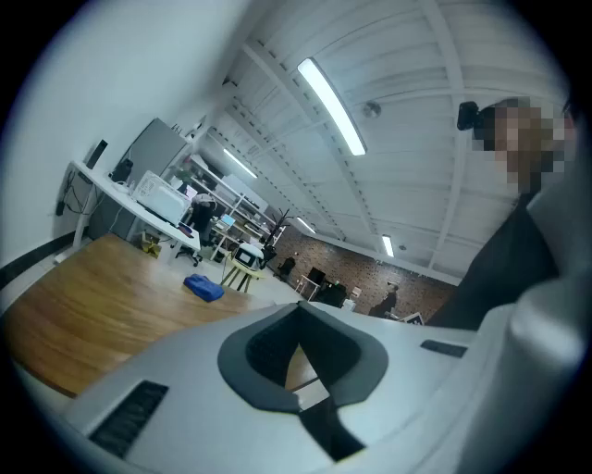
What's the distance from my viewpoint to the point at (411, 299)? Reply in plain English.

The point at (411, 299) sits 3.19 m from the camera.

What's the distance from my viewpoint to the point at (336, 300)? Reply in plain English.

The point at (336, 300) sits 3.98 m from the camera.

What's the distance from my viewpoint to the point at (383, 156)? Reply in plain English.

The point at (383, 156) sits 1.70 m from the camera.

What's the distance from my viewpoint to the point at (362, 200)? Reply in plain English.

The point at (362, 200) sits 2.79 m from the camera.

